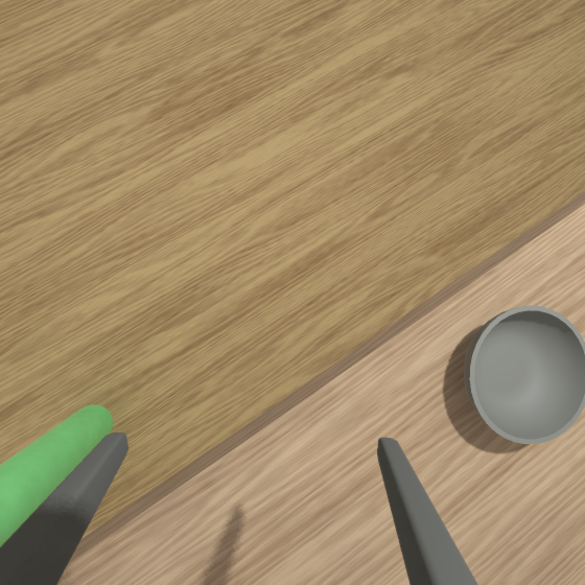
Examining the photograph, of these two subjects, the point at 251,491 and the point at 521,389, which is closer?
the point at 251,491

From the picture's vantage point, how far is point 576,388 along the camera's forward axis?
227 mm

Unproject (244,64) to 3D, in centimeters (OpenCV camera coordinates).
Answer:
(-12.3, -59.0, 93.8)

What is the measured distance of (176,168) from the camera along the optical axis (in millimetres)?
904

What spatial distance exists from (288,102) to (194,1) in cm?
34.0

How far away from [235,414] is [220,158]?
64.8 centimetres

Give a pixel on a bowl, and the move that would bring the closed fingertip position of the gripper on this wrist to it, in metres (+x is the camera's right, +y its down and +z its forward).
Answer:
(527, 374), offset (0.167, 0.015, 0.147)

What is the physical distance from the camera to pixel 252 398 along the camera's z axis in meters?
0.919

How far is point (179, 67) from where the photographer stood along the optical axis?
2.991ft

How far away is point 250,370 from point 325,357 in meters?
0.198

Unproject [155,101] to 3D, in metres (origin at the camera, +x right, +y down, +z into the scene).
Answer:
(-0.341, -0.473, 0.900)

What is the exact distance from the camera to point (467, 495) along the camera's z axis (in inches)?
9.34

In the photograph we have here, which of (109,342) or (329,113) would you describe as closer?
(109,342)

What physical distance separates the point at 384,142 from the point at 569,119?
23.50 inches

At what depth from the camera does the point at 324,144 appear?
966 mm

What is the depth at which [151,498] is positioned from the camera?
21.9 centimetres

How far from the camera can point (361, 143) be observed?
98.3 centimetres

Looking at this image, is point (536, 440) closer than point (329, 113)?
Yes
